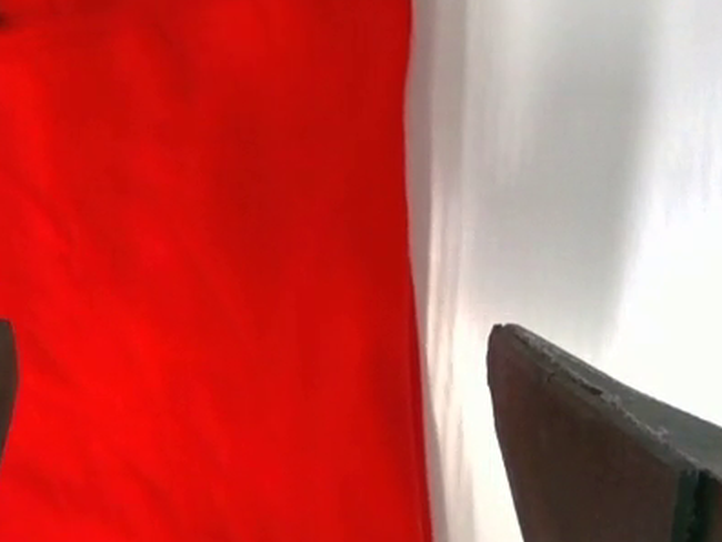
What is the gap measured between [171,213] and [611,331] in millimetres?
118

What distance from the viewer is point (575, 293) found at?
19.9 centimetres

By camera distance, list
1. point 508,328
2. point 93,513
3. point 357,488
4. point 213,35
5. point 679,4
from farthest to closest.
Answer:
point 93,513, point 357,488, point 213,35, point 679,4, point 508,328

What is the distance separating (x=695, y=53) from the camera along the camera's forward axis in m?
0.180

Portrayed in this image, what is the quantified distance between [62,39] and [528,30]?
0.126 meters

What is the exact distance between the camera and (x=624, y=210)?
19.2 centimetres

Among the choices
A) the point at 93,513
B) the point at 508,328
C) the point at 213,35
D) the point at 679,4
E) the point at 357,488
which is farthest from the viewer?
the point at 93,513

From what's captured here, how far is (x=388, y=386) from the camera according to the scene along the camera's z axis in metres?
0.214

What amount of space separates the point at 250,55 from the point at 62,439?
13.8 cm

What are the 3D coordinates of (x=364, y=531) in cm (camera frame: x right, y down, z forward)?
(0.0, 7.3, 22.4)

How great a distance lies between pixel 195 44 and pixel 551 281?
0.358ft

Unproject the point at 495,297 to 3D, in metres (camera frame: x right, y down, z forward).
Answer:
(0.033, 0.006, 0.205)

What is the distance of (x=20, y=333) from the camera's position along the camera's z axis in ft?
0.795

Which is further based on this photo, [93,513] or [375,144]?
[93,513]

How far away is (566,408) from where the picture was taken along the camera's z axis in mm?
116

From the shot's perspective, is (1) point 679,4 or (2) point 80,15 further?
(2) point 80,15

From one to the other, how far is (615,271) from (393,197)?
0.056 metres

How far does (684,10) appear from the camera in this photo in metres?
0.179

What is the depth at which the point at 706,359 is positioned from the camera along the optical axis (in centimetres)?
19.4

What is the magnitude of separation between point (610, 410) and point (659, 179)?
0.322 feet

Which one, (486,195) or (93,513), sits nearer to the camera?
(486,195)

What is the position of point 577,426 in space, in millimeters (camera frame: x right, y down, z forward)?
(29, 21, 113)

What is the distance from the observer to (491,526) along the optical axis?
8.64 inches
